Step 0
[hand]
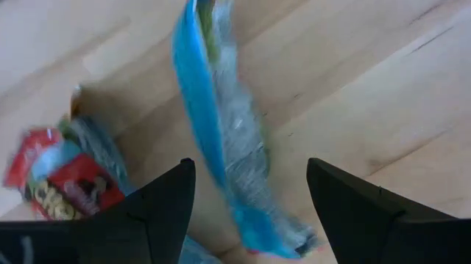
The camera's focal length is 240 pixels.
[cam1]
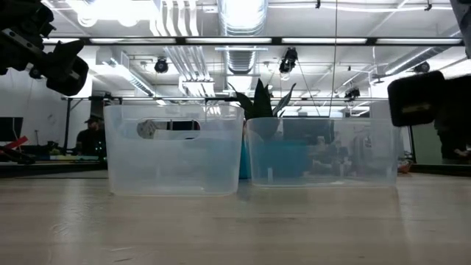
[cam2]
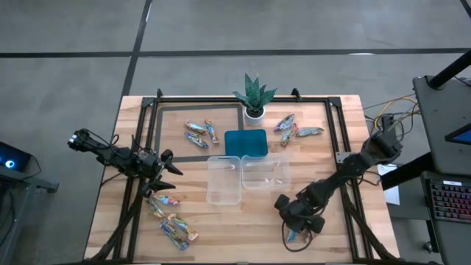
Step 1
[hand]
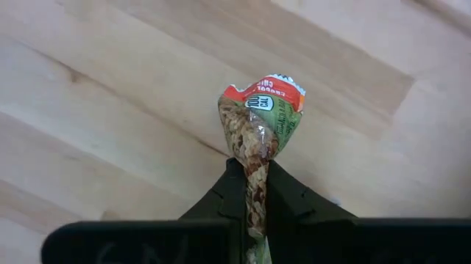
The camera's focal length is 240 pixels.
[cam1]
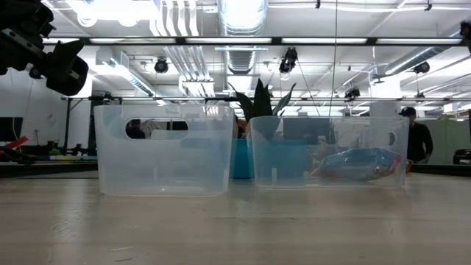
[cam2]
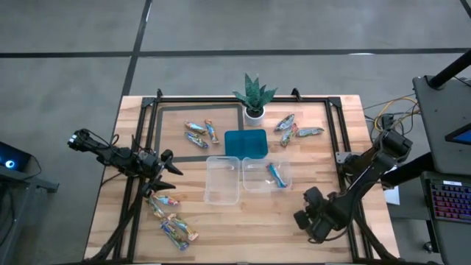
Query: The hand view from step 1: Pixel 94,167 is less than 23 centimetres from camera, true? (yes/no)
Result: yes
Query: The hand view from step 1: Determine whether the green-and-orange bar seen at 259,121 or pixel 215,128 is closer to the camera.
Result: green-and-orange bar seen at 259,121
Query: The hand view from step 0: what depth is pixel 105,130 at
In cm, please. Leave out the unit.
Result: 12.4
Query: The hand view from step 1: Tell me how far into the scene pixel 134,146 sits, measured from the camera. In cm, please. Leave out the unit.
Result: 15.1
